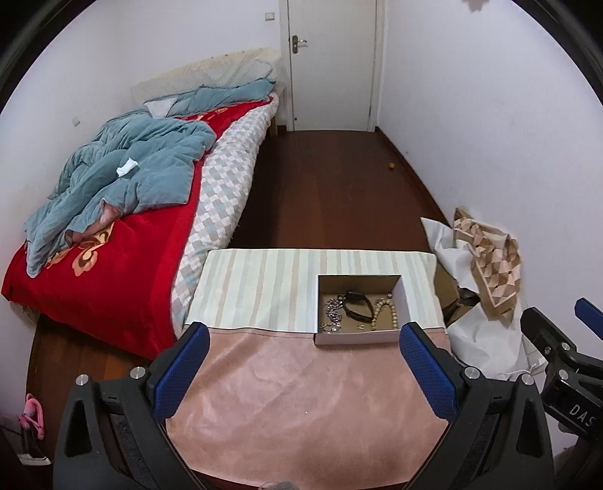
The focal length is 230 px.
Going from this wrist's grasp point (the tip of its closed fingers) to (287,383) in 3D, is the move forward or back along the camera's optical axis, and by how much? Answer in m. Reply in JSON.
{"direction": "forward", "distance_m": 0.252}

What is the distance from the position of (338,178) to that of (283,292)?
1.285 metres

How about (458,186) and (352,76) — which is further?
(352,76)

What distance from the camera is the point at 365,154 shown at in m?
1.838

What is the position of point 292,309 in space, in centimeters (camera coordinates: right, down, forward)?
(-2.3, 11.4, 48.1)

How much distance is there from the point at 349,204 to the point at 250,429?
4.302 feet

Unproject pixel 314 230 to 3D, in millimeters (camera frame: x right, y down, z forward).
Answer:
(60, -136, 1263)

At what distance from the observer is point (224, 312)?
0.477m

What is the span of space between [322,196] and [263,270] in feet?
3.353

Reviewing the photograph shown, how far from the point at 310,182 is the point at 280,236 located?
54.1 centimetres

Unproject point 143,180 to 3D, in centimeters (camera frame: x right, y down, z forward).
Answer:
(-54.1, -25.3, 61.4)

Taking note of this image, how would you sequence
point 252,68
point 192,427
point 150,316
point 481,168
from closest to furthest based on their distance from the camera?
point 192,427 < point 150,316 < point 481,168 < point 252,68

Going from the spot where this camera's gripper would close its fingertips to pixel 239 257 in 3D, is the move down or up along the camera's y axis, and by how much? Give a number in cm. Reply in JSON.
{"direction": "up", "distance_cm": 3.1}

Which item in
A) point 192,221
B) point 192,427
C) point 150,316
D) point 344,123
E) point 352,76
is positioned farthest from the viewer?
point 344,123

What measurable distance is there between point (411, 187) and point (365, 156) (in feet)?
1.717

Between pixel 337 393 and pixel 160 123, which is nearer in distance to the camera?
pixel 337 393

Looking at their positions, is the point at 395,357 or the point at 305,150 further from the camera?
the point at 305,150

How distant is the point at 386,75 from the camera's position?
1603 millimetres

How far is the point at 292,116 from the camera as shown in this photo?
2071 millimetres

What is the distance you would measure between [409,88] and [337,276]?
1722 mm

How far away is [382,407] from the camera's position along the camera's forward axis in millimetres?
344

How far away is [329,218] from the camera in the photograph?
4.328 ft

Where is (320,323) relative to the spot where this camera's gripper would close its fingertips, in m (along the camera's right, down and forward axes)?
(0.036, 0.104, 0.329)

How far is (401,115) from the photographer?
1552mm

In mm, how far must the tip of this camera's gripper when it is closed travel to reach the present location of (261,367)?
335

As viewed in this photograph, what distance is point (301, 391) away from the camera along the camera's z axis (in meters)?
0.373

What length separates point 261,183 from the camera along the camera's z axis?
1.559 metres
